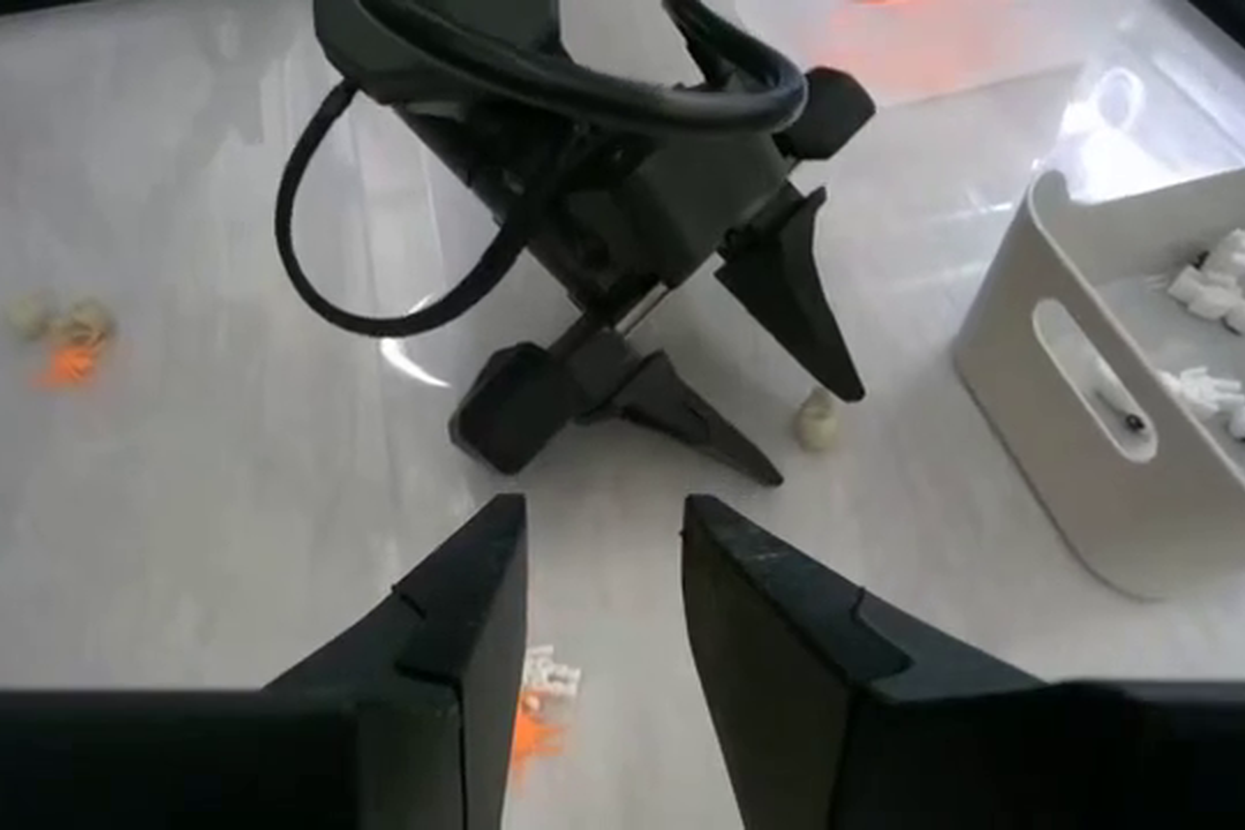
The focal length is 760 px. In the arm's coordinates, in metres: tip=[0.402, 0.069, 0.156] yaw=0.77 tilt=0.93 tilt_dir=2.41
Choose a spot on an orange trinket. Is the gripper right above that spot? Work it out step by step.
Orange trinket: at (542, 690)
Where the gripper would land: (626, 730)
Offset right in the picture ~ -0.026 m
Offset up in the picture ~ 0.012 m
Picture right, in the arm's axes = (cos(yaw), sin(yaw)) = (cos(0.77), sin(0.77)) = (0.718, 0.696)
Picture up, in the arm's axes = (-sin(yaw), cos(yaw)) = (-0.696, 0.718)
Move = offset right * picture right + offset up * picture up = -0.026 * (0.718, 0.696) + 0.012 * (-0.696, 0.718) = (-0.027, -0.009) m
Goal = tip + move = (0.402, 0.069) + (-0.027, -0.009) = (0.375, 0.060) m
Length of the move = sqrt((-0.027)**2 + (-0.009)**2) = 0.028 m
Lined up (within 0.02 m)? 0.028 >= 0.02, so no
